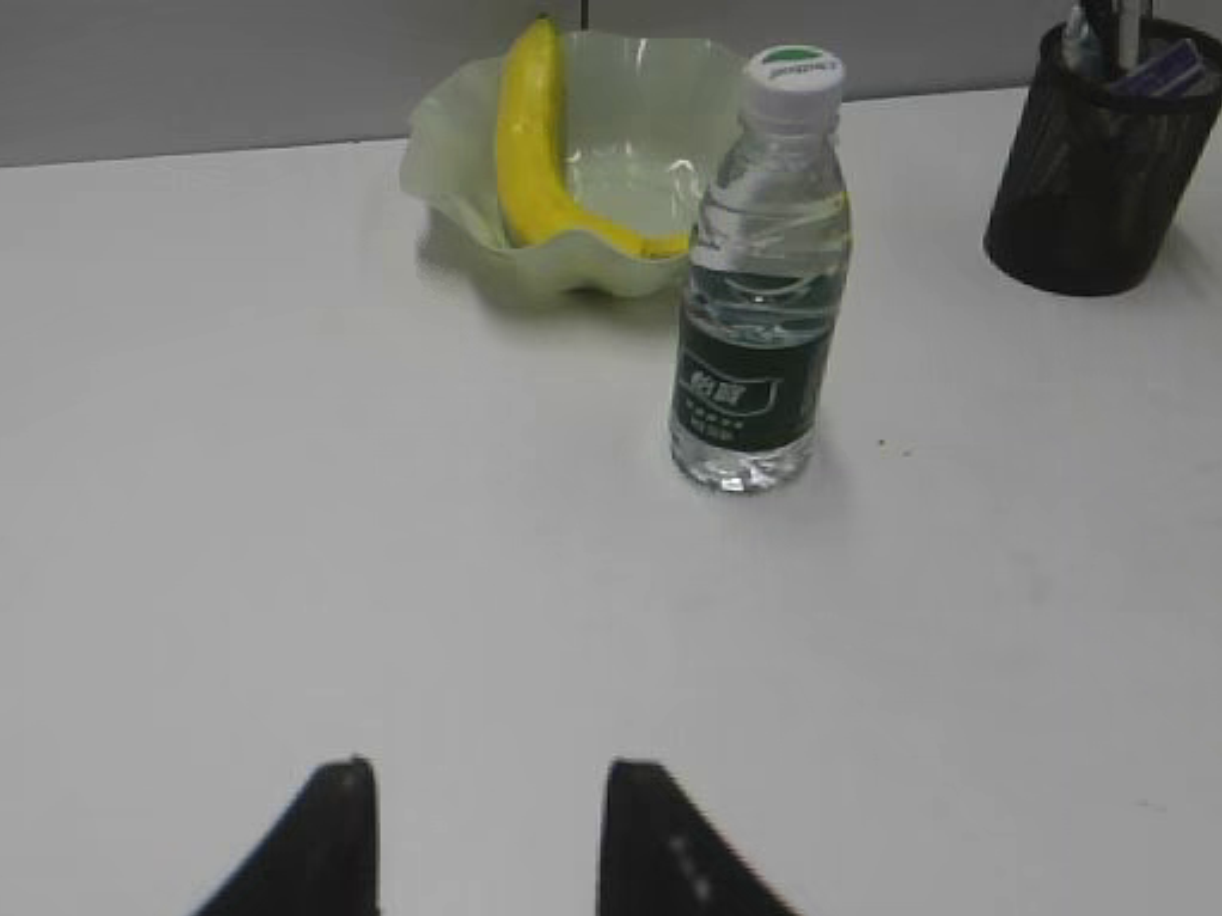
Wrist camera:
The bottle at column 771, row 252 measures 2.1 inches across.
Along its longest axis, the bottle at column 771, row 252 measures 6.6 inches.
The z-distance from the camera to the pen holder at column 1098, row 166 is 20.6 inches.
